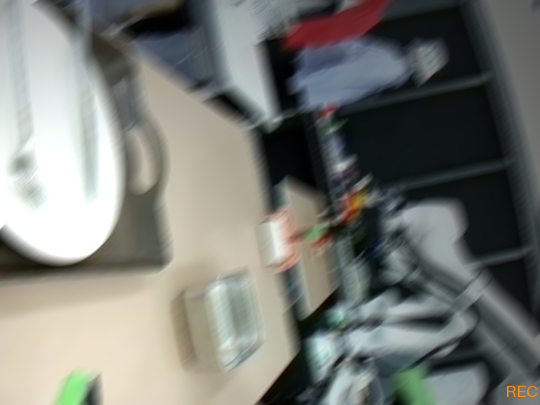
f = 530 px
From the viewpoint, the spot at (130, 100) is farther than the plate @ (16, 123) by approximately 228 mm.
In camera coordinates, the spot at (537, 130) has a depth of 4067 mm.
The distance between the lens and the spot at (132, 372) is 525 mm.
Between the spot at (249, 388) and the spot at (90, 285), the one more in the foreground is the spot at (90, 285).
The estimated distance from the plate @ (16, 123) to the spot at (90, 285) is 176 mm.
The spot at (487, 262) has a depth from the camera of 4570 mm.
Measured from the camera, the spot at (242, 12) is 1711 mm away.
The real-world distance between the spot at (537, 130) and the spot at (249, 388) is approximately 4049 mm.
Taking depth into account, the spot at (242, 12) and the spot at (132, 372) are 1448 mm apart.
